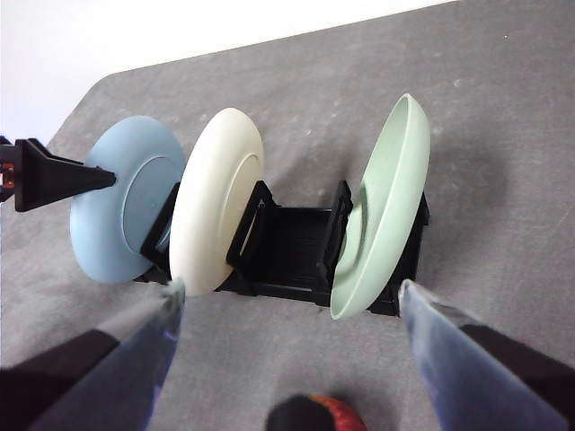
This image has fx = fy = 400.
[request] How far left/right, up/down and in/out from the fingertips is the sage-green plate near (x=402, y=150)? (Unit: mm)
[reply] 70 mm right, 16 mm up, 143 mm forward
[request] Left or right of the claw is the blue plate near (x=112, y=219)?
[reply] left
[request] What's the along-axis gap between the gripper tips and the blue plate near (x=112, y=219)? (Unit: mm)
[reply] approximately 274 mm
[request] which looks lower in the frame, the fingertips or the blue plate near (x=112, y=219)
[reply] the fingertips
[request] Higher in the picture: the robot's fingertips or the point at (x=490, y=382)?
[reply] the robot's fingertips
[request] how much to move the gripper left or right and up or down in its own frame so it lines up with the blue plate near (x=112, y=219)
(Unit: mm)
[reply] 187 mm left, 84 mm down
